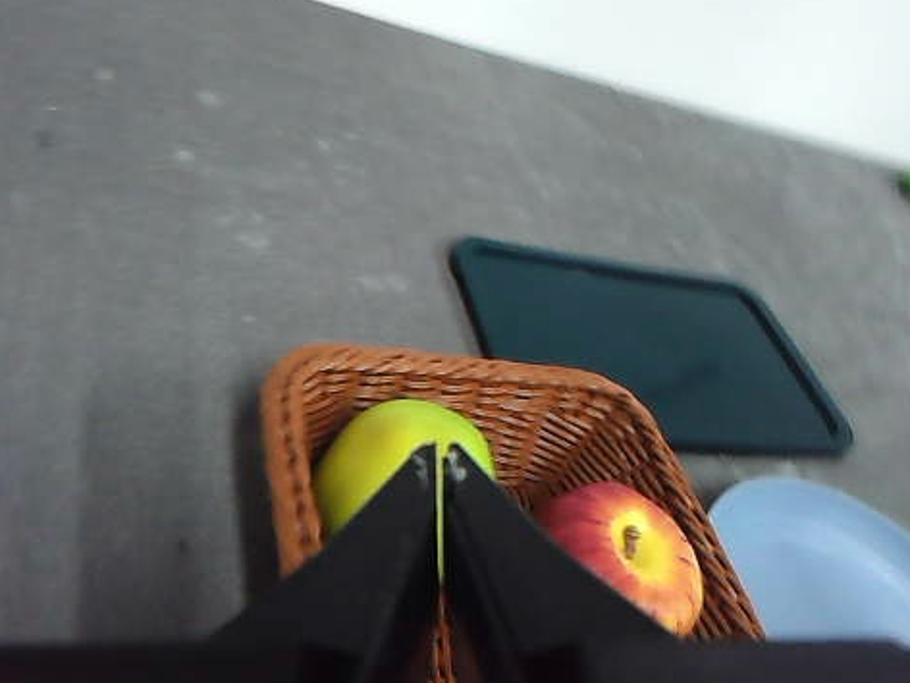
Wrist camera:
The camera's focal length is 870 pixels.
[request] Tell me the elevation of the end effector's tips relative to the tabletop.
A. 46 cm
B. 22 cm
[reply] B.
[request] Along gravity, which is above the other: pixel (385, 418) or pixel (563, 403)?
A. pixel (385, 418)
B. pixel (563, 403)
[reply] A.
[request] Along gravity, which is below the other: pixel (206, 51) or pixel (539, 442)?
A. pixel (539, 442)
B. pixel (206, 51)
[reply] B.
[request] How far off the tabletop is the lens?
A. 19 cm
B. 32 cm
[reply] B.
